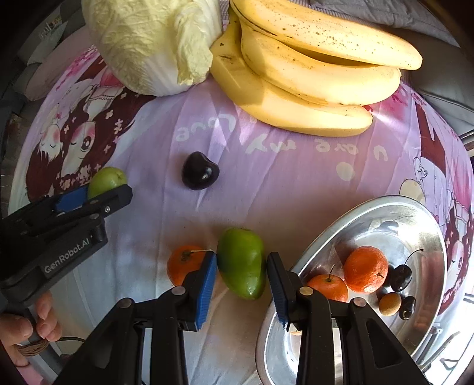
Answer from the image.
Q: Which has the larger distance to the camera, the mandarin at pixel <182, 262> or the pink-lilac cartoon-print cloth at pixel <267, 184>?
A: the pink-lilac cartoon-print cloth
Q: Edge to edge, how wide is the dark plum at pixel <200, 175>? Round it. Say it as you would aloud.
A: three centimetres
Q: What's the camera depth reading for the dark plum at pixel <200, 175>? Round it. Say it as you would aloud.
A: thirteen centimetres
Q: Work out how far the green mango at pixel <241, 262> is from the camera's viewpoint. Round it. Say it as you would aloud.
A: eleven centimetres
